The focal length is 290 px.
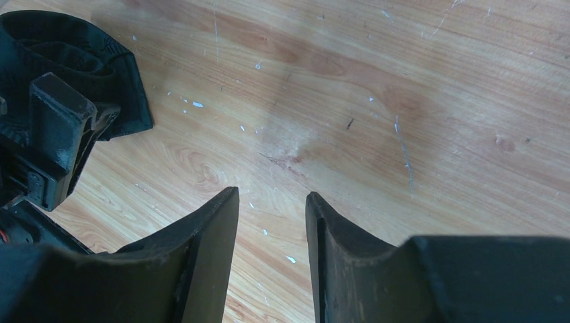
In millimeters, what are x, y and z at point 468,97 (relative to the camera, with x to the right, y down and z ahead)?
(86, -29, 133)

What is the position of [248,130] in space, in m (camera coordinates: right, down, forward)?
(-0.022, -0.019, 0.188)

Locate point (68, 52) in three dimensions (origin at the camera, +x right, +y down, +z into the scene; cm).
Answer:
(-14.7, -7.4, 19.7)

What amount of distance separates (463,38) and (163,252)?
0.146 metres

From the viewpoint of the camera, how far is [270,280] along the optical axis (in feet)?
0.705

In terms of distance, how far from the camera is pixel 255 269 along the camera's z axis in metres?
0.218

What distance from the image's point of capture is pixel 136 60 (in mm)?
212

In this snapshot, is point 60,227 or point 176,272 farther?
point 60,227

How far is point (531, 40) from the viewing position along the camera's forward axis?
11.8 centimetres

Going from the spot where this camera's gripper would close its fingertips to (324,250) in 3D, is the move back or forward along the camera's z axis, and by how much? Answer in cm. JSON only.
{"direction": "back", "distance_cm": 7.0}

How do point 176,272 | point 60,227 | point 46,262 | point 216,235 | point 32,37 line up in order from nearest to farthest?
1. point 46,262
2. point 176,272
3. point 216,235
4. point 32,37
5. point 60,227

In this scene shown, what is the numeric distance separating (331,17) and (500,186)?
4.62 inches

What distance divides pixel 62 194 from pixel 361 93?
0.582 ft

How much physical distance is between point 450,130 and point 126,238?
288 millimetres

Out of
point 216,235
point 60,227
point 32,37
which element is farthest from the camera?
point 60,227

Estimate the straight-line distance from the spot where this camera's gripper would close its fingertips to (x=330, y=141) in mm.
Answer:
47

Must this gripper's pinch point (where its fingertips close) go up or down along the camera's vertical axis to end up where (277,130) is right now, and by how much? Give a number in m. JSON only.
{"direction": "up", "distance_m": 0.036}

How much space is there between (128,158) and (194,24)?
0.426 feet

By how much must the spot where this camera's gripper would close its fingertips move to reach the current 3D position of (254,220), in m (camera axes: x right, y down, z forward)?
(-0.014, 0.025, 0.056)

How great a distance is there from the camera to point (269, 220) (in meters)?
0.200

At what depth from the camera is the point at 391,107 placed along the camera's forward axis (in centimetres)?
14.8

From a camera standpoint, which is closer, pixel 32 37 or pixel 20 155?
pixel 20 155

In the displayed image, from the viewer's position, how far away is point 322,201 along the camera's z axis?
12.2 centimetres

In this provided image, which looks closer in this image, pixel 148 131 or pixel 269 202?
pixel 269 202

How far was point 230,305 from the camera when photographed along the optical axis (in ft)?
0.789

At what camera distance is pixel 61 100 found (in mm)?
120

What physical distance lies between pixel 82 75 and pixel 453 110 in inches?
8.74
